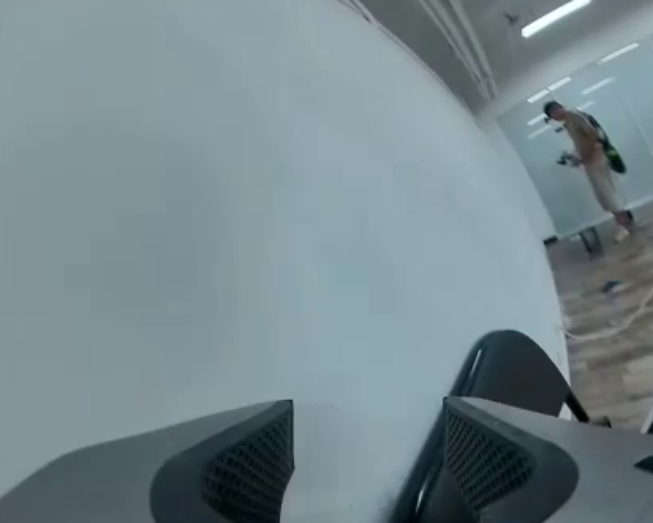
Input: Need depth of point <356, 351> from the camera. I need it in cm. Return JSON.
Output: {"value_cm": 16.4}
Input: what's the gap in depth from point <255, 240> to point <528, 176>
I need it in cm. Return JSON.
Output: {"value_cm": 247.3}
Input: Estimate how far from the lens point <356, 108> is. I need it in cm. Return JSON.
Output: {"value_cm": 32.6}
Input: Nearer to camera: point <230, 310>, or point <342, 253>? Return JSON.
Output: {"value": "point <230, 310>"}
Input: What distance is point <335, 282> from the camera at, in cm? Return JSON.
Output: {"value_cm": 18.0}
